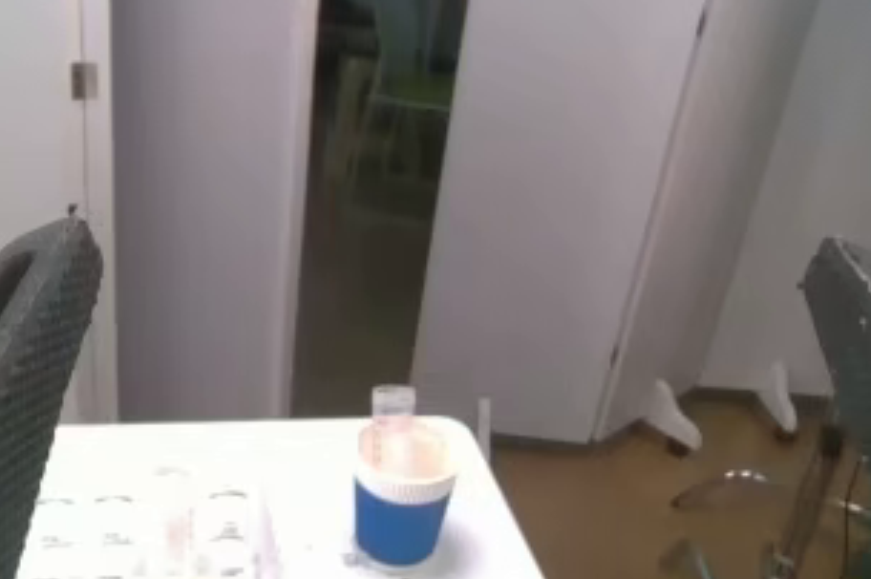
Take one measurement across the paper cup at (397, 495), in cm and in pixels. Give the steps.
True size ≈ 6.2 cm
Edges: (356, 495), (448, 495)
Apparent size = 448 − 356 = 92 px
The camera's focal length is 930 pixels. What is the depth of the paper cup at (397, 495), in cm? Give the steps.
Depth = focal length × true size / apparent size = 930 × 6.2 / 92 = 62.7 cm
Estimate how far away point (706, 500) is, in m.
1.870
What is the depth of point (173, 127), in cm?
137.8
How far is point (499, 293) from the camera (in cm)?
180.7
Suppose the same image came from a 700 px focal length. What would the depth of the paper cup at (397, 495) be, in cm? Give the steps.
Depth = focal length × true size / apparent size = 700 × 6.2 / 92 = 47.2 cm
